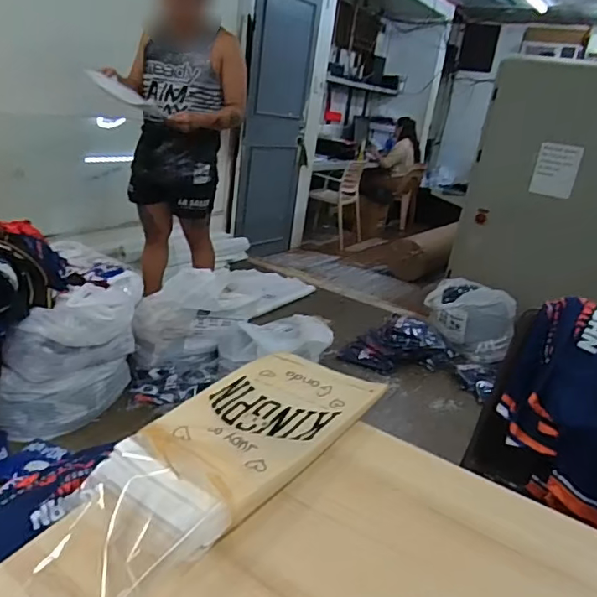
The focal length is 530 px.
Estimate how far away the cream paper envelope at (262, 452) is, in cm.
80.0
